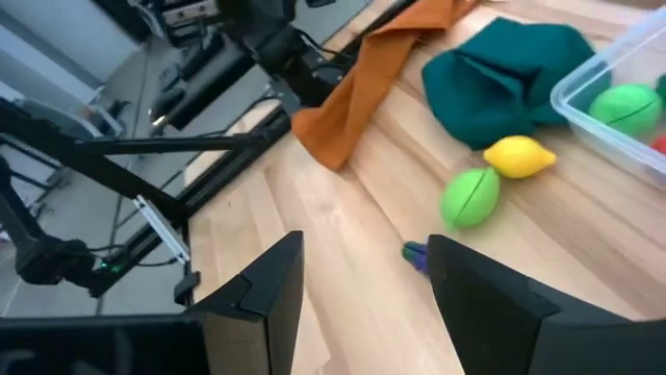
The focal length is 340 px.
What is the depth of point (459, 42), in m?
0.515
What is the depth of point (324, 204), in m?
0.499
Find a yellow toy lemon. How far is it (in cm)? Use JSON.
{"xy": [516, 155], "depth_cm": 33.3}
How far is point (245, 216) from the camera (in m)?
0.593
